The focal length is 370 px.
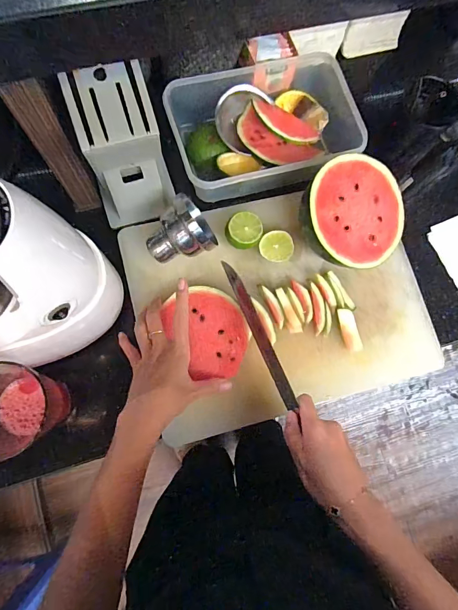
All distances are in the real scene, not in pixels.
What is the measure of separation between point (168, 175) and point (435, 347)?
0.456 meters

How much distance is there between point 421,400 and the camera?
4.568ft

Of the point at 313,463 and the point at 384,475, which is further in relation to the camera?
the point at 384,475

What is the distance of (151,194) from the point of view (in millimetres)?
491

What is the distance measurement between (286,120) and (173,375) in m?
0.398

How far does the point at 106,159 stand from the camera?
409 millimetres

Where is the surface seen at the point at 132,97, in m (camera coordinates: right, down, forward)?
(-0.093, -0.201, 0.357)

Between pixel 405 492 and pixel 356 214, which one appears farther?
pixel 405 492

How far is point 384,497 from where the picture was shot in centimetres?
131.4

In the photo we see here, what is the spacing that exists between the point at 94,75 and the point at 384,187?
1.169ft

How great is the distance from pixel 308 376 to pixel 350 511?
0.172 meters

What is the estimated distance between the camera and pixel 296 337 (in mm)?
495

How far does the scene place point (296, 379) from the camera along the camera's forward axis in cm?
49.1

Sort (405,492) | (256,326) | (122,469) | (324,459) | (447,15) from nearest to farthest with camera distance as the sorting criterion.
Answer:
(122,469) < (324,459) < (256,326) < (447,15) < (405,492)

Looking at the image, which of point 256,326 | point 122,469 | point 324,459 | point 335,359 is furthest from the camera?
point 335,359

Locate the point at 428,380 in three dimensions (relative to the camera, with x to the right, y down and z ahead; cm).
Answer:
(76.0, 28.6, 140.7)

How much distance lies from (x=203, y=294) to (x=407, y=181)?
337mm

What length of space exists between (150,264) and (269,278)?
0.546ft

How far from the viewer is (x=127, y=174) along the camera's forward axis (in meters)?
0.441

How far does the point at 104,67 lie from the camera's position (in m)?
0.351

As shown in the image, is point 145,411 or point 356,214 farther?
point 356,214

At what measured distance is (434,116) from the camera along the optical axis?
0.516 meters

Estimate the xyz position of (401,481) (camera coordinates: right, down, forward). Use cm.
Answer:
(61.8, 63.5, 132.5)
